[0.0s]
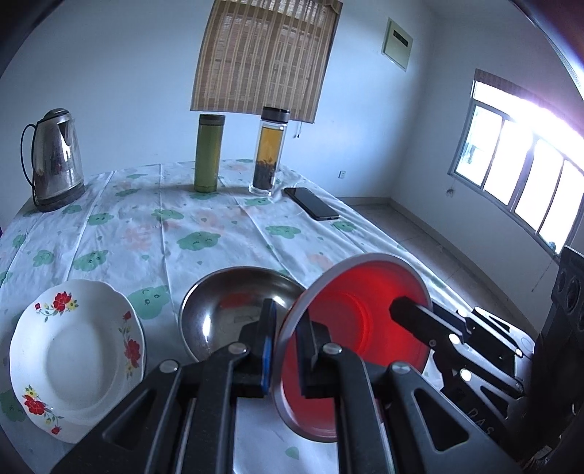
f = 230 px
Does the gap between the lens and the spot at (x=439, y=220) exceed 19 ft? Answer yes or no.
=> no
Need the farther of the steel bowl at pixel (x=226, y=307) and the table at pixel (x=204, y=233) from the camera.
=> the table
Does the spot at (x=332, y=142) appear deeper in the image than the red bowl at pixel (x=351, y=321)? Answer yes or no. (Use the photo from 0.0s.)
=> yes
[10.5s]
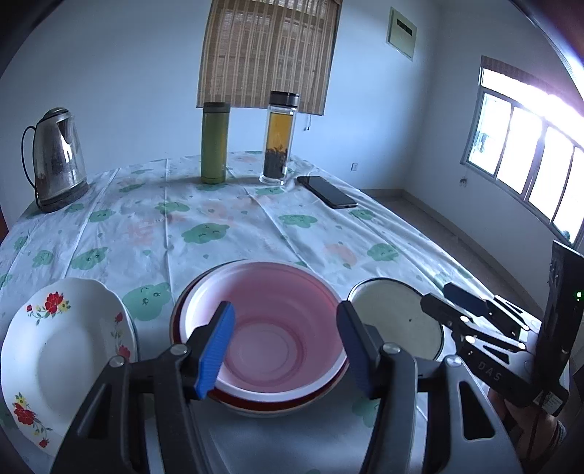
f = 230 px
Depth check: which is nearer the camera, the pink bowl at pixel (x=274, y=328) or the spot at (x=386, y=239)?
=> the pink bowl at pixel (x=274, y=328)
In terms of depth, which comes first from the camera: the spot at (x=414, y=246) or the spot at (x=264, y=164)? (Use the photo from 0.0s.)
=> the spot at (x=264, y=164)
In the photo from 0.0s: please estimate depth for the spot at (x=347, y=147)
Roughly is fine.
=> 8 ft
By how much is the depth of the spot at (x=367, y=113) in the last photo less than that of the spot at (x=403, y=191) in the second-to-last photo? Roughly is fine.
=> 3 ft
